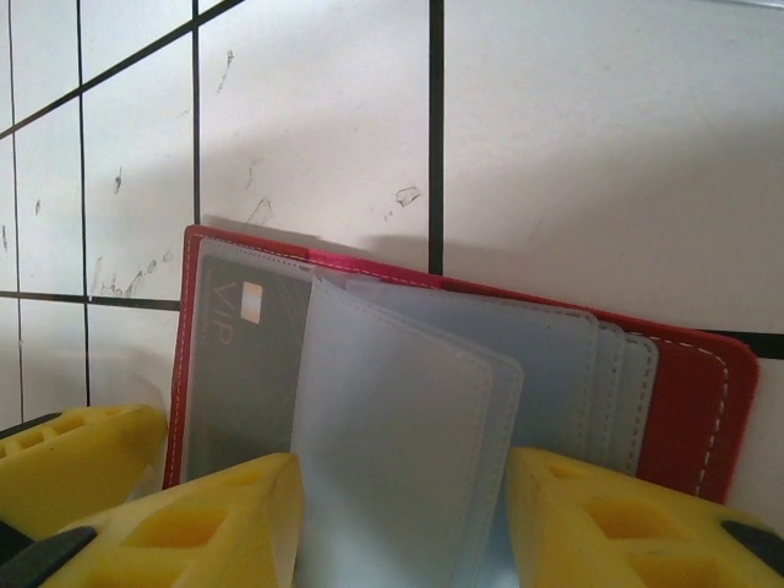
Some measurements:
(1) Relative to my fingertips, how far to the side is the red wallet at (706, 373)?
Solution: 5 centimeters right
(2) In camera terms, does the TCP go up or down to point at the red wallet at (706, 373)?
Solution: up
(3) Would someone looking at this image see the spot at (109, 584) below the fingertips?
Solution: yes
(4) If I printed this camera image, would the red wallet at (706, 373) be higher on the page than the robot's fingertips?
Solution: yes
